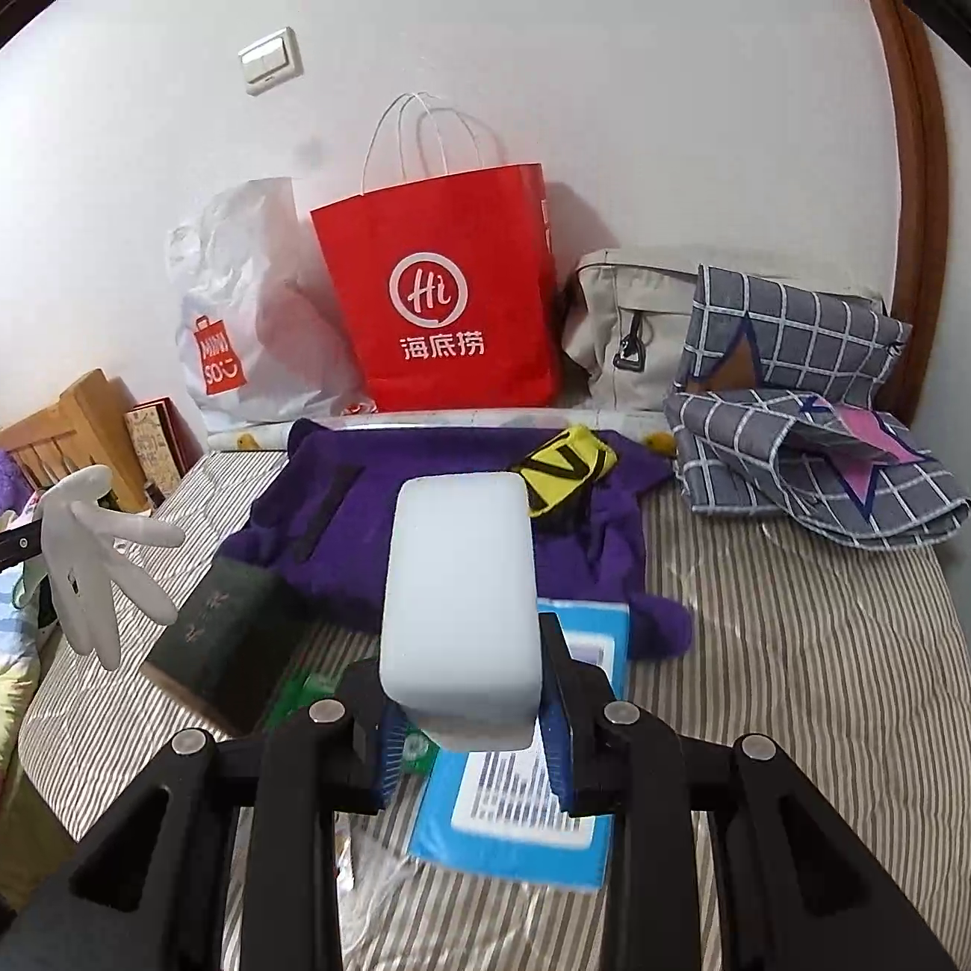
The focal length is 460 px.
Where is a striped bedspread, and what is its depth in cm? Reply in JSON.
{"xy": [828, 648], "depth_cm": 24.6}
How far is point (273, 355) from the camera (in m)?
0.48
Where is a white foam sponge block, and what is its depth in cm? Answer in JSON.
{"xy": [458, 652], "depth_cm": 8.6}
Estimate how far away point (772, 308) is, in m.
0.32
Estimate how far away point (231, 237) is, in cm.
40.3
